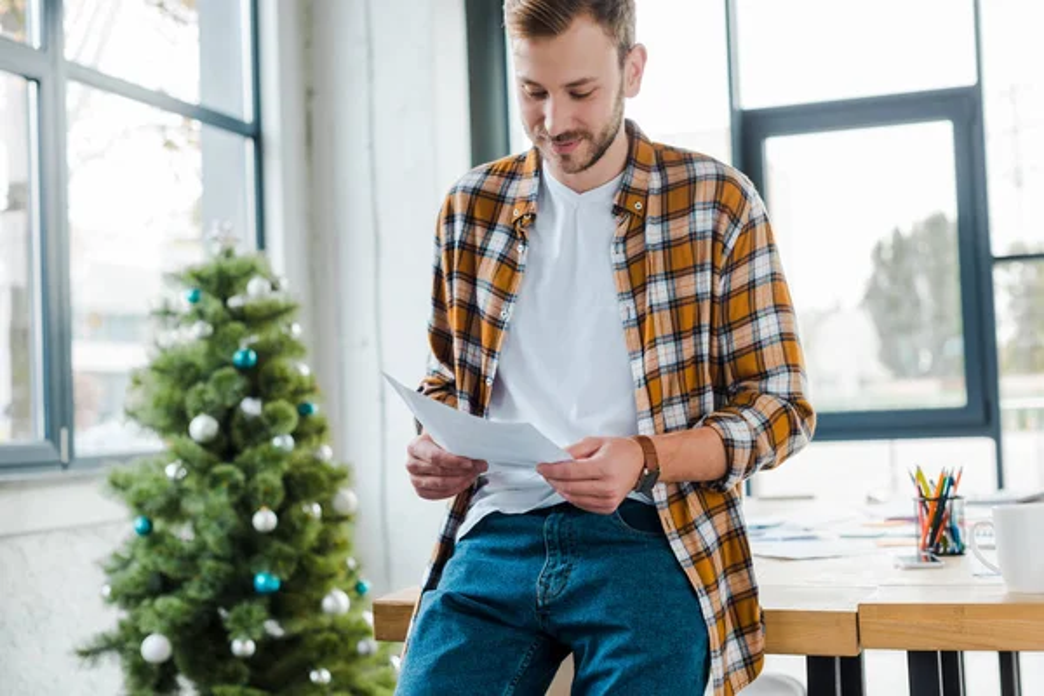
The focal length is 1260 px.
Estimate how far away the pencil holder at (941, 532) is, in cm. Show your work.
Edge pixels: (940, 497), (940, 556)
True size ~ 8.0 cm
Size in pixels = 556 - 497 = 59 px
Distance from the camera = focal length * true size / size in pixels = 1260 * 8.0 / 59 = 170.8 cm
